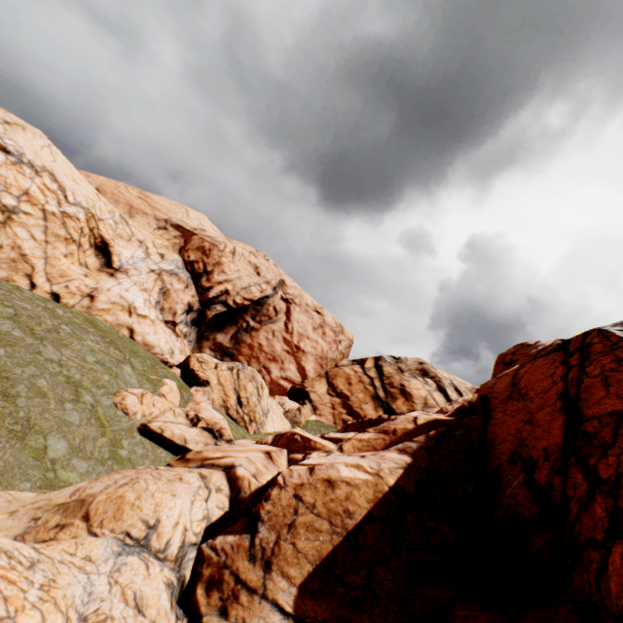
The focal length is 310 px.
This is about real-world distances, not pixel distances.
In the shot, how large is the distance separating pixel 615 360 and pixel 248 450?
1750 centimetres

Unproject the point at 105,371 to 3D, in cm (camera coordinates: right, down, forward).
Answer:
(-1250, 363, 1891)

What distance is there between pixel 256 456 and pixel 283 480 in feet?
15.5

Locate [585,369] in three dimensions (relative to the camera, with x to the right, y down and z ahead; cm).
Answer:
(1125, 238, 1279)

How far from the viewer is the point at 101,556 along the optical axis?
831 cm

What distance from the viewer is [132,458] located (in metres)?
15.0

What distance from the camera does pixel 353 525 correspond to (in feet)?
36.6

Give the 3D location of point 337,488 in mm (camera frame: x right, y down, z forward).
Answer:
(983, 6731, 11867)

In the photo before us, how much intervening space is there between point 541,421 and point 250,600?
12578 millimetres

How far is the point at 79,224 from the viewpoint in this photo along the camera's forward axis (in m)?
25.5

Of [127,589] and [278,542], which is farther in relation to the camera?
[278,542]

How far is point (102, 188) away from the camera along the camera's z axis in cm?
4078

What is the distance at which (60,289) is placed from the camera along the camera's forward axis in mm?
24922

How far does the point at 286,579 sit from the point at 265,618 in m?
1.09

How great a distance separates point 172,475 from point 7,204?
2242 centimetres

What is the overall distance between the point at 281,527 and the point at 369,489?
3608mm

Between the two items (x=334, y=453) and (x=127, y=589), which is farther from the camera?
(x=334, y=453)

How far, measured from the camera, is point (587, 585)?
8.43 metres

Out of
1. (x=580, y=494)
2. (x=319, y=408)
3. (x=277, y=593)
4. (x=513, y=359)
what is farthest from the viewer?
(x=319, y=408)

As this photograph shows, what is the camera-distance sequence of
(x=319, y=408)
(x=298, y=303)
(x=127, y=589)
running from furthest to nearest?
(x=298, y=303)
(x=319, y=408)
(x=127, y=589)

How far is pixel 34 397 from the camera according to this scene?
1386cm

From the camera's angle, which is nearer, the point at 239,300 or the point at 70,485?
the point at 70,485

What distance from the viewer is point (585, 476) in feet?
33.4
